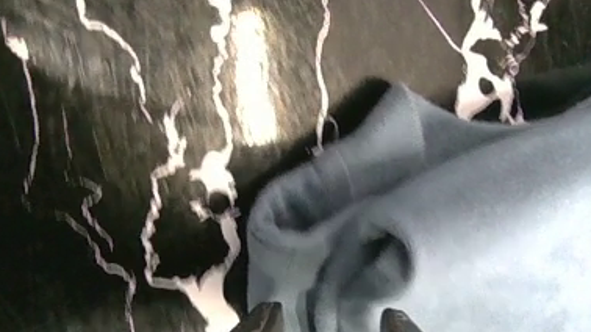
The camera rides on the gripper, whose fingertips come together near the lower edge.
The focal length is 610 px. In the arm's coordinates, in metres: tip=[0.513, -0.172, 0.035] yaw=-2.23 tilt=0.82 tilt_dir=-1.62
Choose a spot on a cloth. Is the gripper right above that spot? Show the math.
Cloth: pixel (552, 248)
Where the gripper would land: (330, 316)
Gap right in the image ≈ 0.082 m
Gap up in the image ≈ -0.002 m
Image right, in the arm's axes = (cos(yaw), sin(yaw)) = (cos(-2.23), sin(-2.23)) = (-0.612, -0.790)
Image up, in the arm's axes = (-sin(yaw), cos(yaw)) = (0.790, -0.612)
Move = gap right × image right + gap up × image up = 0.082 × (-0.612, -0.790) + (-0.002) × (0.790, -0.612) = (-0.052, -0.064) m
Target = tip + move = (0.513, -0.172) + (-0.052, -0.064) = (0.461, -0.236) m
Length of the move = √((-0.052)² + (-0.064)²) = 0.082 m
Lined up (within 0.02 m)? 0.082 ≥ 0.02, so no
